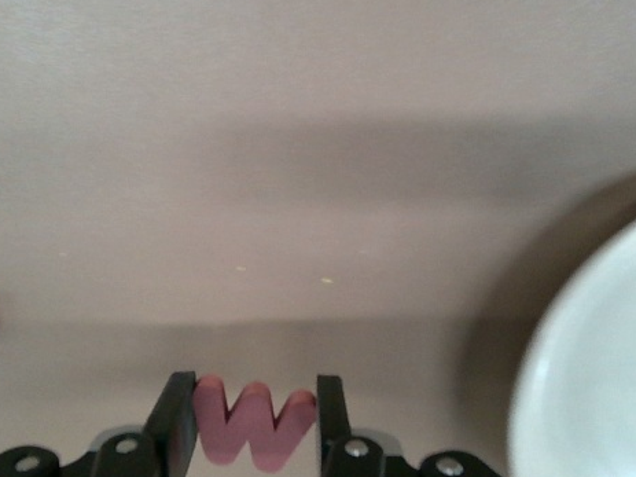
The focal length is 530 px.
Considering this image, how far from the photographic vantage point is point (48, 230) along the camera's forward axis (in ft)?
0.649

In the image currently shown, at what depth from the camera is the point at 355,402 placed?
224 mm

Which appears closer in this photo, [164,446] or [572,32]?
[164,446]

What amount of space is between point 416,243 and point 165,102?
0.107m

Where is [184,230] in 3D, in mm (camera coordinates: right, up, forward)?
(-51, 3, 200)

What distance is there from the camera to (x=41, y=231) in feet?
0.649

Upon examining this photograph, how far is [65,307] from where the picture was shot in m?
0.207

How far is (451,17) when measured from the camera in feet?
0.602

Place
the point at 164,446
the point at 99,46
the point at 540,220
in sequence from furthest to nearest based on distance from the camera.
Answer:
the point at 540,220 → the point at 99,46 → the point at 164,446

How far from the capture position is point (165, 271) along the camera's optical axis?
0.204 m

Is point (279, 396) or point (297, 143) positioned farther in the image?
point (279, 396)

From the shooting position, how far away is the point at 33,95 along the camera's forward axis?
0.184 meters

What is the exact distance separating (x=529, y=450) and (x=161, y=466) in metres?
0.150

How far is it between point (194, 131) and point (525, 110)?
0.120 m

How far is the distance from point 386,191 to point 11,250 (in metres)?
0.145

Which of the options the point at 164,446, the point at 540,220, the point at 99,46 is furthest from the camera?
the point at 540,220

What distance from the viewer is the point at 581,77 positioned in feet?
0.626

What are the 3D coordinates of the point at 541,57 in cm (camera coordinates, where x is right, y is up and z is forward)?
(7.9, 6.4, 18.8)

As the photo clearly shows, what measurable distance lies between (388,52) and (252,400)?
0.407 feet

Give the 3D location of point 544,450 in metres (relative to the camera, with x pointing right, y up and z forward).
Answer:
(0.090, -0.084, 0.219)

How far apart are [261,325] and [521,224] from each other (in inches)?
4.22

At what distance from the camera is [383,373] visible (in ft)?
0.723

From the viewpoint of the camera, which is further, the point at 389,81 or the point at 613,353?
the point at 613,353
